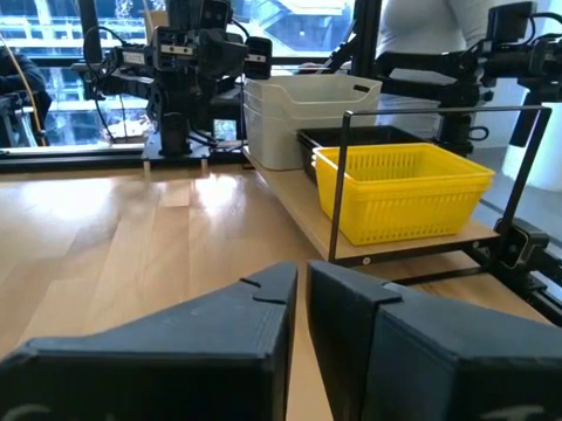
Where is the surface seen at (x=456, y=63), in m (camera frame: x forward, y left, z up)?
(0.821, -0.373, 0.314)

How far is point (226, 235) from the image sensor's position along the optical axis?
48.2cm

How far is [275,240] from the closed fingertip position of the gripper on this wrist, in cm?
36.7

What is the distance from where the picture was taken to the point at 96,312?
13.26 inches

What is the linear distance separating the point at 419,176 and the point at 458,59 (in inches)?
18.58

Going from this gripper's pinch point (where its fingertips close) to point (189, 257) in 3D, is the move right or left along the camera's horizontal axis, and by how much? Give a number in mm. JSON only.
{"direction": "left", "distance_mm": 111}

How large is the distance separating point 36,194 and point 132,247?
27.9cm

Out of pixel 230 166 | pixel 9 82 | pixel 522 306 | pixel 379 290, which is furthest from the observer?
pixel 9 82

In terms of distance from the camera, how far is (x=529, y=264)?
0.43 meters

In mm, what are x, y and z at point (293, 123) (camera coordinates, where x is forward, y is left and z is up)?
(598, -18, 137)

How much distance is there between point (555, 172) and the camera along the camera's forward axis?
2600 mm

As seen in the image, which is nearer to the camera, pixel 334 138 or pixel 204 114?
pixel 334 138

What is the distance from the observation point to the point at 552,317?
0.38 m

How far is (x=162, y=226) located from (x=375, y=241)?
0.901 ft

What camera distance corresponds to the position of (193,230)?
1.602 ft

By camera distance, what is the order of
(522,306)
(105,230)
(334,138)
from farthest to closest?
(334,138) > (105,230) > (522,306)

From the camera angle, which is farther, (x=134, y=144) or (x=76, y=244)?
(x=134, y=144)

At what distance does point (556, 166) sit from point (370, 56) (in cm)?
247.2

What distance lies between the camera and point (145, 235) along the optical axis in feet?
1.55

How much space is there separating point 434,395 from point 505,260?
0.47 m

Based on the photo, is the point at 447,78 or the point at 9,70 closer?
the point at 447,78

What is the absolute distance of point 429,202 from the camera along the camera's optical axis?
39.7 centimetres

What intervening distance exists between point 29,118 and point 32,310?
5.430 feet

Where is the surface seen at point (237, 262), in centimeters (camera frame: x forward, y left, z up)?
(42.3, 5.0, -5.8)

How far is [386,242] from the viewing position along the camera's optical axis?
418 millimetres

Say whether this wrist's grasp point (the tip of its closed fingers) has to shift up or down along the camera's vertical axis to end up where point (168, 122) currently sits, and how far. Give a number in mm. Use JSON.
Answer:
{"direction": "up", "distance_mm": 188}

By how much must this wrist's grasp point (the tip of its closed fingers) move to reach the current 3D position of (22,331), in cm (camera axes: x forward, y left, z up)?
(19.9, 22.5, -8.3)
